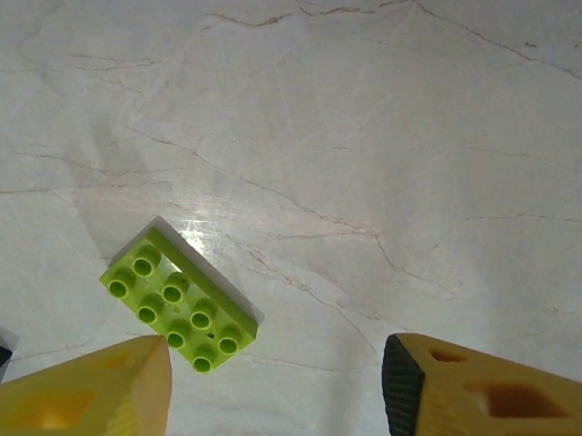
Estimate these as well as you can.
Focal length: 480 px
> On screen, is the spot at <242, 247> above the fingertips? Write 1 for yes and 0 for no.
1
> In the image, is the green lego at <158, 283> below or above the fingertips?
above
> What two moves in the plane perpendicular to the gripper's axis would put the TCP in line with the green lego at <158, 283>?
0.047 m to the left, then 0.051 m down
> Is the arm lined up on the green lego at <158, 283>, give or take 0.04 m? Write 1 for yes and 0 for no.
0
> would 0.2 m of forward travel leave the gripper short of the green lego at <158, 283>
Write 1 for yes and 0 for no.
0
